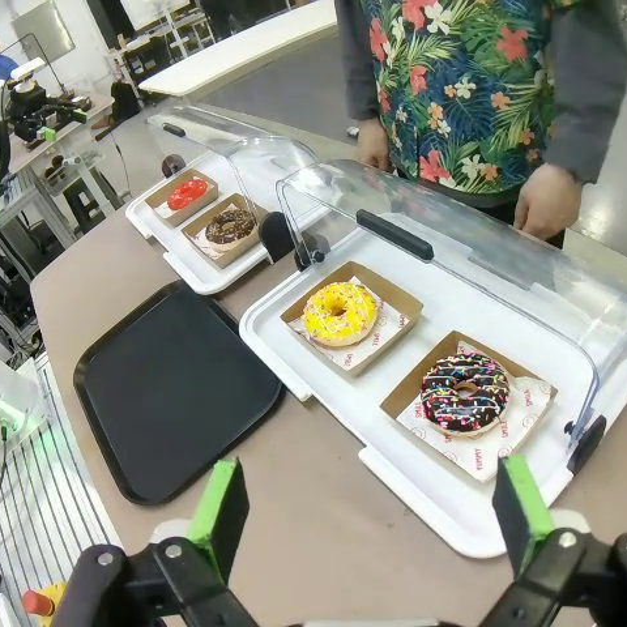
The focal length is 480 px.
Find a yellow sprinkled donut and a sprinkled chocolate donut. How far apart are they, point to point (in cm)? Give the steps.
Yellow sprinkled donut: at (341, 314), depth ≈ 58.0 cm
Sprinkled chocolate donut: at (465, 385), depth ≈ 47.0 cm
Offset in the image plane ≈ 14.7 cm
Depth offset = 58.0 - 47.0 = 11.0 cm
Total distance = √(offset in the image plane² + depth offset²) = √(14.7² + 11.0²) = 18.4 cm
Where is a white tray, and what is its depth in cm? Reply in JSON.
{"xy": [451, 502], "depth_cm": 41.4}
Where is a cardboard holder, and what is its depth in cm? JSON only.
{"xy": [384, 288], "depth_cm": 58.3}
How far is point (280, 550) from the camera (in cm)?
46.7
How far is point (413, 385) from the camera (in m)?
0.495
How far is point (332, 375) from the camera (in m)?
0.549
